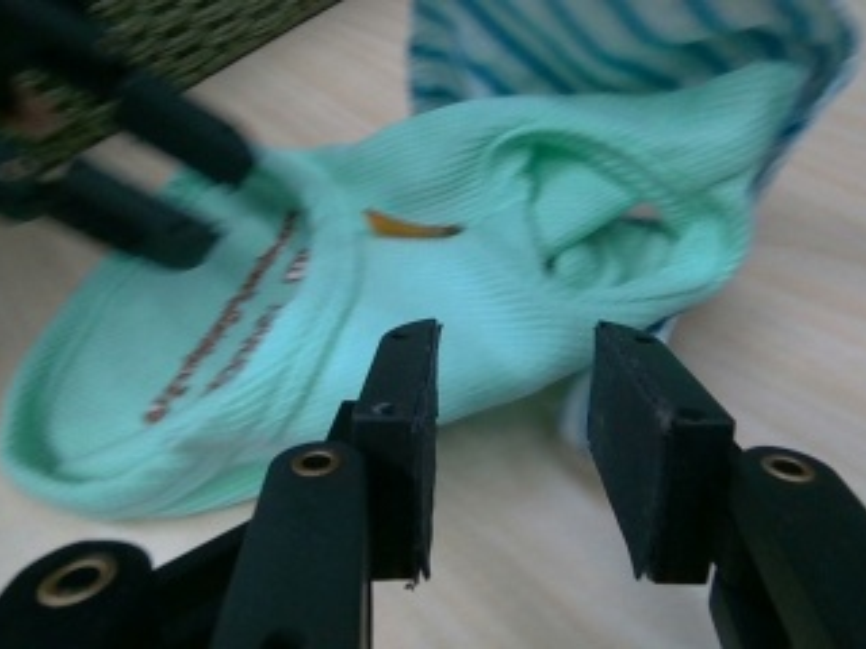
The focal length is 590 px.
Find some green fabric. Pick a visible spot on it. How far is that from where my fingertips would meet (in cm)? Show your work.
Where the fingertips would meet: pixel (503, 358), depth ≈ 11.2 cm
Green fabric: pixel (196, 366), depth ≈ 19.3 cm
Forward = object depth - fingertip depth = 19.3 - 11.2 = 8.1 cm
Right of the fingertips ≈ -9.4 cm
Down from the fingertips ≈ 0.7 cm
Straight-line distance = √(forward² + right² + down²) = √(8.1² + (-9.4)² + 0.7²) = 12.4 cm
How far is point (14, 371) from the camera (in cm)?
21.7
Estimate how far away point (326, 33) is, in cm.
32.8
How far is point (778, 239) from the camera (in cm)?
20.8
